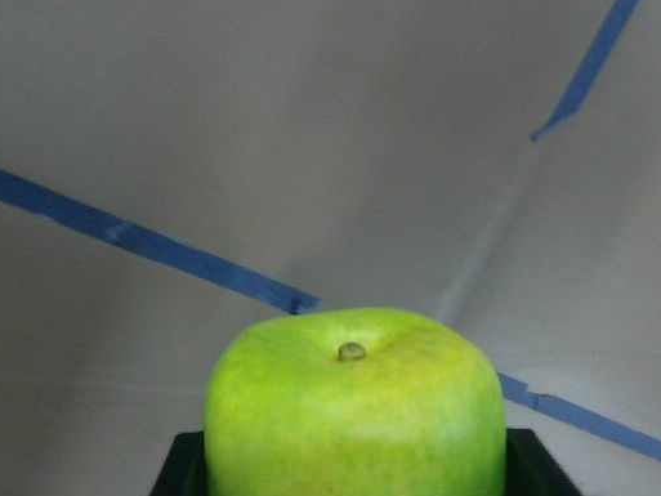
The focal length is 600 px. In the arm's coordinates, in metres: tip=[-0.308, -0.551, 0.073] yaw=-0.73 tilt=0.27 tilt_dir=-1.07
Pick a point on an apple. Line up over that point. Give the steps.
Apple: pixel (354, 423)
Where the gripper would land: (351, 453)
Offset right in the picture ~ -0.007 m
Offset up in the picture ~ 0.022 m
Picture right, in the arm's axes = (cos(yaw), sin(yaw)) = (cos(-0.73), sin(-0.73)) = (0.745, -0.667)
Picture up, in the arm's axes = (-sin(yaw), cos(yaw)) = (0.667, 0.745)
Move = offset right * picture right + offset up * picture up = -0.007 * (0.745, -0.667) + 0.022 * (0.667, 0.745) = (0.009, 0.021) m
New position = tip + move = (-0.308, -0.551) + (0.009, 0.021) = (-0.299, -0.530) m
Length of the move = sqrt(0.009**2 + 0.021**2) = 0.023 m
Lined up to begin with (within 0.02 m)? 0.023 >= 0.02, so no
